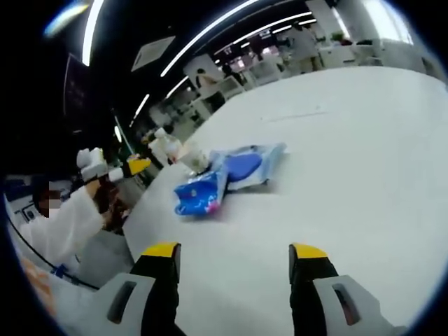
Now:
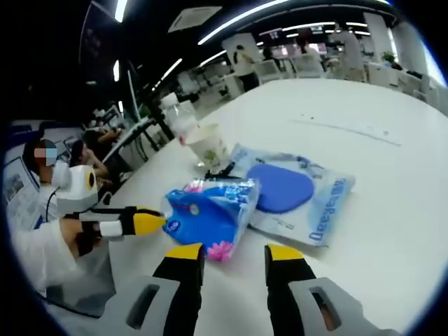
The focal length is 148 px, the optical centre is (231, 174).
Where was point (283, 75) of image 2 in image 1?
[245, 87]
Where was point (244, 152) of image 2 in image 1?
[217, 154]
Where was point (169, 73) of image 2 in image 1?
[140, 111]
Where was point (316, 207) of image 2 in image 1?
[262, 167]
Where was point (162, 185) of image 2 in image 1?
[166, 196]
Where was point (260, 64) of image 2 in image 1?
[222, 82]
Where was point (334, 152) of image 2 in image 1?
[276, 135]
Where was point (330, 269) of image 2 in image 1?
[281, 195]
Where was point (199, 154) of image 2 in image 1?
[188, 163]
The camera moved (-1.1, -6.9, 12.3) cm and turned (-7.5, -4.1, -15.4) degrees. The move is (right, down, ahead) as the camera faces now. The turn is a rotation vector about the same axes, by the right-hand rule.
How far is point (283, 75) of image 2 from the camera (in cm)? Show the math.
Match in image 1: (245, 87)
Lens distortion: too large to triangulate
Depth by eye ≈ 228.1 cm
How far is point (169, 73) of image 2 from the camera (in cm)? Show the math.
Match in image 1: (140, 111)
Lens distortion: too large to triangulate
Depth by eye ≈ 373.3 cm
